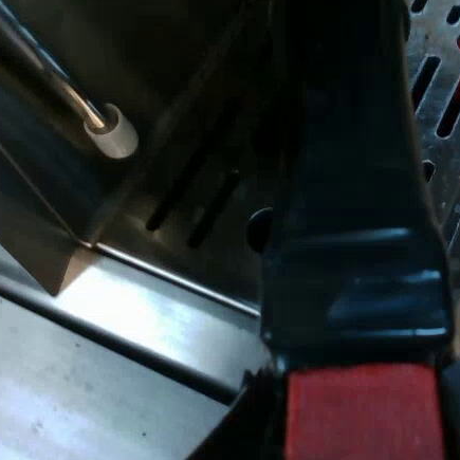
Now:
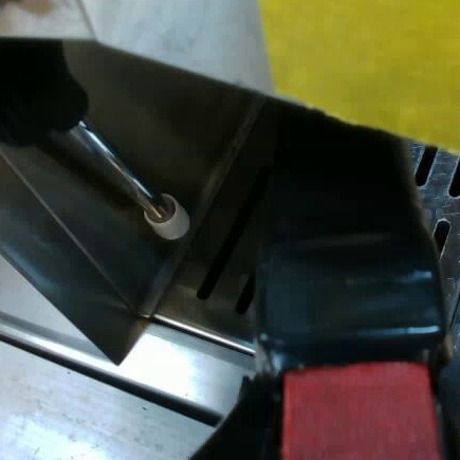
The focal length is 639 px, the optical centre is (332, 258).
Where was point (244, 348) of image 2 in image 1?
[196, 287]
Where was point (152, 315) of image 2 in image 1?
[95, 244]
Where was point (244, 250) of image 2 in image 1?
[205, 182]
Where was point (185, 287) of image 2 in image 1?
[134, 217]
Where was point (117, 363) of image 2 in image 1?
[54, 294]
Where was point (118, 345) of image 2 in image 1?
[55, 274]
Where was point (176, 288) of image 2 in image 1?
[124, 217]
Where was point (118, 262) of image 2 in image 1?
[53, 178]
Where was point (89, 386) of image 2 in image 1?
[19, 317]
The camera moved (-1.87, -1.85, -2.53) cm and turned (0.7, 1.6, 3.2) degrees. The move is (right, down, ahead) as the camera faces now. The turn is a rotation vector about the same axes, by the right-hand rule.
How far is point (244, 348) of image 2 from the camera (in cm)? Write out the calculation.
Match in image 1: (196, 287)
Lens distortion: small
With the camera's turn undone = (196, 287) rotated by (-0.7, -1.6, -3.2) degrees = (179, 303)
Shift in x = 179 - 244 = -65 px
Pixels from centre = 179 - 332 = -153 px
Depth = (focal length · move right - pixels from centre · move ahead) / shift = (639 · (-1.87) - (-153) · (-2.53)) / (-65) = (-1194.93 - 387.09) / (-65) = -1582.02 / (-65) = 24.3 cm
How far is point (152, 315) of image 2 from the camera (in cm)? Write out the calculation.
Match in image 1: (95, 244)
Lens distortion: small
With the camera's turn undone = (95, 244) rotated by (-0.7, -1.6, -3.2) degrees = (74, 266)
Shift in x = 74 - 152 = -78 px
Pixels from centre = 74 - 332 = -258 px
Depth = (focal length · move right - pixels from centre · move ahead) / shift = (639 · (-1.87) - (-258) · (-2.53)) / (-78) = (-1194.93 - 652.74) / (-78) = -1847.67 / (-78) = 23.7 cm
